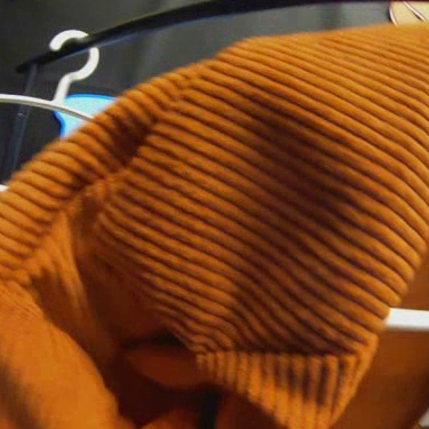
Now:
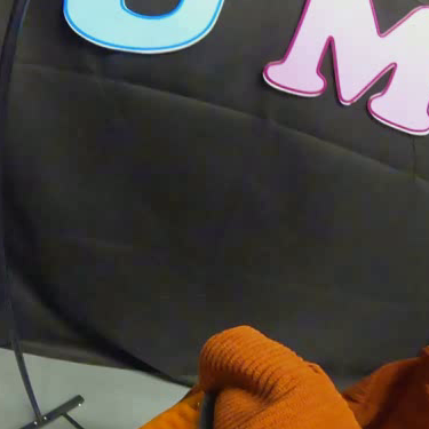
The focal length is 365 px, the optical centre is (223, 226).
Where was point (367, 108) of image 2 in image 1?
hidden
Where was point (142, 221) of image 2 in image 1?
hidden
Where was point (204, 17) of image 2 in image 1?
hidden
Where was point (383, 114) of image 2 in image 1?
hidden
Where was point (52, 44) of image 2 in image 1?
hidden
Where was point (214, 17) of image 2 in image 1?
hidden
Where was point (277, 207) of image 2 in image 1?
hidden
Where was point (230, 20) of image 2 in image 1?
hidden
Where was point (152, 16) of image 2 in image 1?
hidden
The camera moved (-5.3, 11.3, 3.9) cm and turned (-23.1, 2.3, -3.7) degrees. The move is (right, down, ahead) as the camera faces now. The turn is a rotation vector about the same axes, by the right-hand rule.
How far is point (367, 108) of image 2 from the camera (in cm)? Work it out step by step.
In image 1: hidden, so can't triangulate
Estimated depth ≈ 59.5 cm
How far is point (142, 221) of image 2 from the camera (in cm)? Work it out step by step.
In image 1: hidden, so can't triangulate
Estimated depth ≈ 72.0 cm
